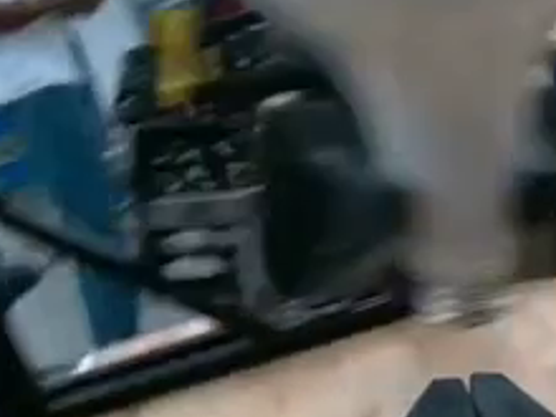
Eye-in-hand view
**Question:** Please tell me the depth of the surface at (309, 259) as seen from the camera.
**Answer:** 24.0 cm

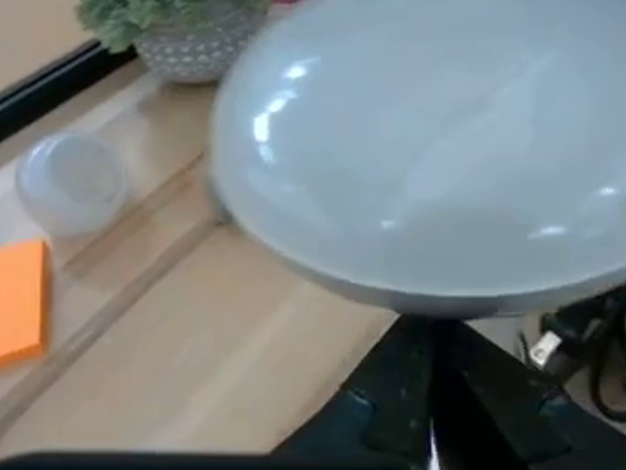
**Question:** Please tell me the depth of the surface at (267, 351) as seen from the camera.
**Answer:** 27.3 cm

